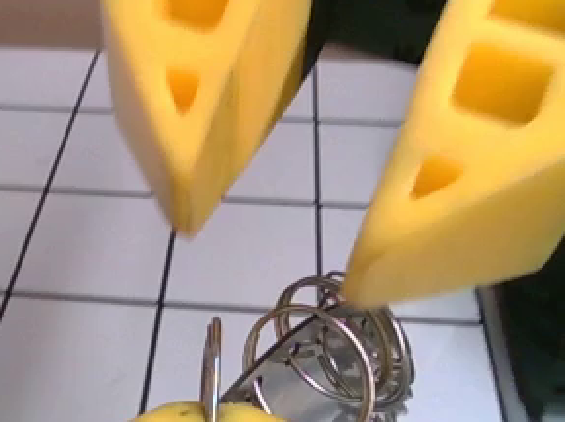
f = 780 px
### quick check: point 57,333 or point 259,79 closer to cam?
Point 259,79.

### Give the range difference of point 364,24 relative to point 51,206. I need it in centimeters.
-38.3 cm.

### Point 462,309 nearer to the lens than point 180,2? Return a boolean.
False

